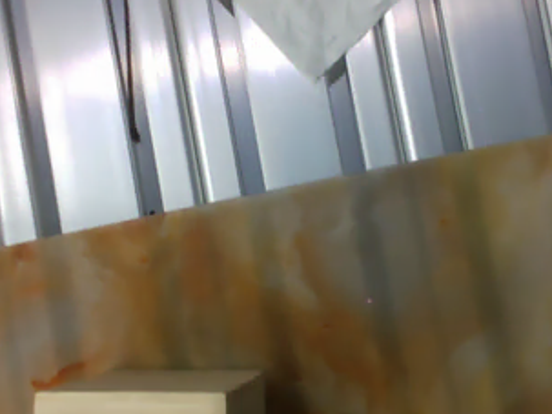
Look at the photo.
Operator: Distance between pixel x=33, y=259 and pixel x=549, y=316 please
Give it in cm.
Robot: I get 19.6 cm.
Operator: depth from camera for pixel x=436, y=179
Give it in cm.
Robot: Approximately 31.3 cm.
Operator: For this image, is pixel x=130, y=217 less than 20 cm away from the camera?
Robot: No
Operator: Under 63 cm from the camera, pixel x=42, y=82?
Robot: Yes
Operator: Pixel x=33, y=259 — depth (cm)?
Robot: 31.5 cm, roughly.
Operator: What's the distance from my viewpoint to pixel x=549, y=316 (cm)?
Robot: It's 30.6 cm away.
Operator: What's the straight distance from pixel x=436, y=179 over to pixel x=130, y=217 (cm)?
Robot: 11.8 cm
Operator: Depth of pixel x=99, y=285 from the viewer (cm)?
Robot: Estimated at 31.3 cm.
